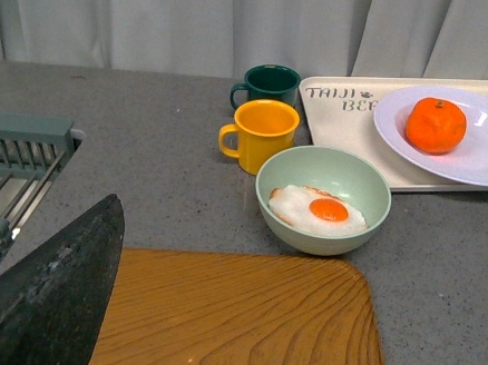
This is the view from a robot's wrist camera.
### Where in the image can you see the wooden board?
231,324

